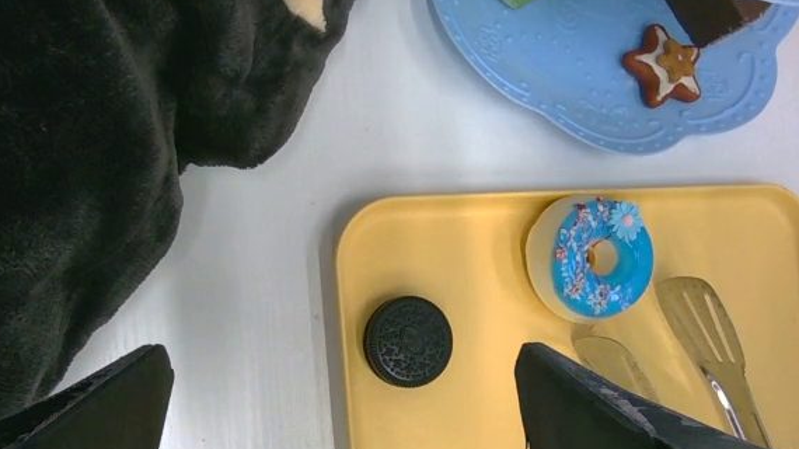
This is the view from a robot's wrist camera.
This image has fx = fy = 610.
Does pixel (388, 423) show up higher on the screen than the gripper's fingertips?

No.

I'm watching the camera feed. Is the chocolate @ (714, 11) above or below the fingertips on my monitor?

Above.

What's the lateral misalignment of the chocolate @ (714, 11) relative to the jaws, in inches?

Right 8.6 inches.

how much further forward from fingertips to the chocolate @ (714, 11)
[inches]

10.4 inches.

